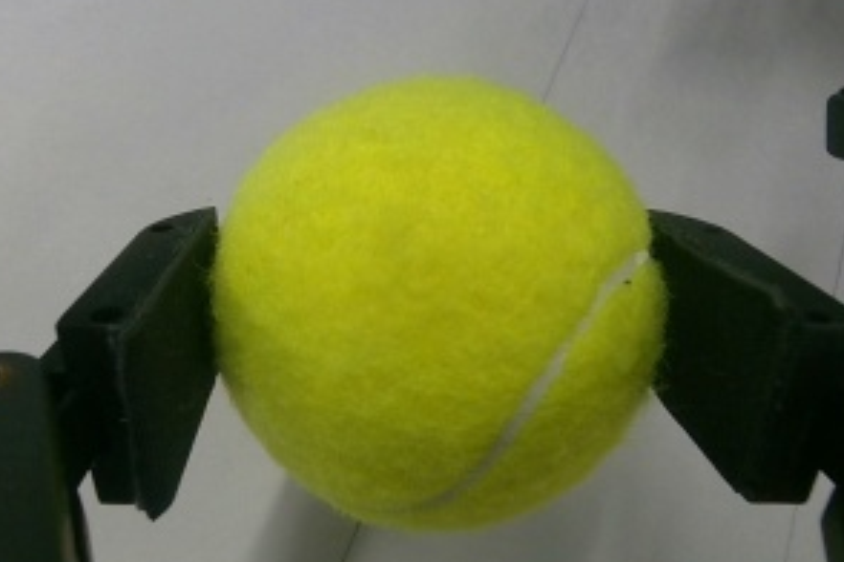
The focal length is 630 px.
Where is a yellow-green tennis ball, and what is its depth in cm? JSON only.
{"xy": [440, 302], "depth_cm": 7.7}
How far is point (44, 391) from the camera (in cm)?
7.1
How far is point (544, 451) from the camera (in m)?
0.082
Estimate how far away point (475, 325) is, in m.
0.077
